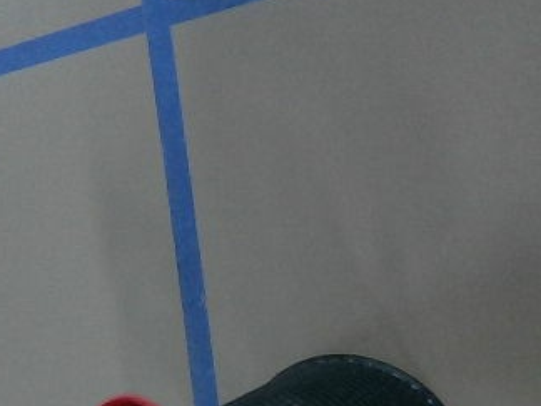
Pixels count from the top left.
> From this vantage point, how far off is the surface at (x=531, y=171)?
[1] 10 centimetres
[2] 6 centimetres
[3] 23 centimetres
[4] 15 centimetres
[3]
> From the surface at (x=106, y=355), how far is the surface at (x=531, y=268)?
[1] 16 centimetres
[2] 7 centimetres
[3] 3 centimetres
[4] 33 centimetres
[1]
> What's the distance from my viewpoint to the surface at (x=515, y=380)?
[1] 85 centimetres
[2] 23 centimetres
[3] 44 centimetres
[2]
> How much distance lies between the surface at (x=259, y=254) and the surface at (x=531, y=171), point to point?
[1] 4 centimetres
[2] 9 centimetres
[2]
> what is distance of the surface at (x=106, y=355) to the camera
[1] 29 centimetres
[2] 50 centimetres
[1]
> Find the distance between the surface at (x=306, y=189) and the surface at (x=515, y=380).
[1] 9 centimetres
[2] 5 centimetres
[1]
